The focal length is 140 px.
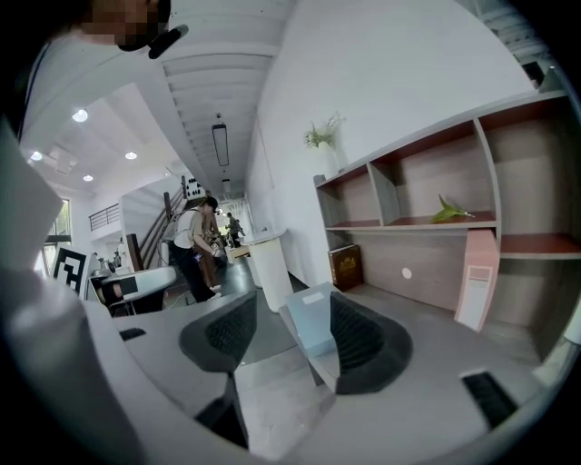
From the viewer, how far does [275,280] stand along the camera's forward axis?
4.095 ft

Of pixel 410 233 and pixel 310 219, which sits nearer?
pixel 410 233

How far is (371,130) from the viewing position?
43.8 cm

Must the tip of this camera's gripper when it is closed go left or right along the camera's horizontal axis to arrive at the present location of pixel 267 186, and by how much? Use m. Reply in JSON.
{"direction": "left", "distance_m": 0.391}

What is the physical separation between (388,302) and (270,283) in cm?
101.5

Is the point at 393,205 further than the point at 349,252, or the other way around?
the point at 349,252

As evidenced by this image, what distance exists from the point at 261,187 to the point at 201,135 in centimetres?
151.7

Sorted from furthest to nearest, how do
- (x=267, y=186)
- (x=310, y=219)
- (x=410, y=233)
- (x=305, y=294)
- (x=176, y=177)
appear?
(x=176, y=177) → (x=267, y=186) → (x=310, y=219) → (x=305, y=294) → (x=410, y=233)

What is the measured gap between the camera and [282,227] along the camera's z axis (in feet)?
5.847

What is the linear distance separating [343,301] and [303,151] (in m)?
1.050

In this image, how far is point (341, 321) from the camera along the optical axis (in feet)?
0.244

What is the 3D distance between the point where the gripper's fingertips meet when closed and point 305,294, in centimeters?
57.4

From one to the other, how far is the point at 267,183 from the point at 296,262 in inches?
47.81

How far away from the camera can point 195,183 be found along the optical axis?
5130 millimetres

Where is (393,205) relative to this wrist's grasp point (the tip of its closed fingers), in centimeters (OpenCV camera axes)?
(35.5, -13.2, 30.6)

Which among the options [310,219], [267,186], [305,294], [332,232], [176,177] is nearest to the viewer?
[305,294]

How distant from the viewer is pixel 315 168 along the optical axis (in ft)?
2.823

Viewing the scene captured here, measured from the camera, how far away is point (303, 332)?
1.273 ft

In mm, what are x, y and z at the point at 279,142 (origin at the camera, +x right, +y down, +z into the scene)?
(-147, -884, 1263)

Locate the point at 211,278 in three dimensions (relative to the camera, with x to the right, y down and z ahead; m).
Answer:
(-1.554, 0.953, 2.304)

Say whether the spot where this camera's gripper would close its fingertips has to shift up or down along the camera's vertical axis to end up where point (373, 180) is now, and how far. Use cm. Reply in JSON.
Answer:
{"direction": "up", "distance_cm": 20.1}

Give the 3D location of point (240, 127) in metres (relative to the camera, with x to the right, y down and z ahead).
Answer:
(-0.966, -1.827, 2.061)

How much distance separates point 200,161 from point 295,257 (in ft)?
10.286

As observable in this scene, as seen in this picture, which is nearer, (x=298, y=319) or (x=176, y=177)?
(x=298, y=319)

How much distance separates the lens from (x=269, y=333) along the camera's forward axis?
0.994 meters

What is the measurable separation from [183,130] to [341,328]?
9.600 feet

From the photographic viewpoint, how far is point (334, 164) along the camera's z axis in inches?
23.94
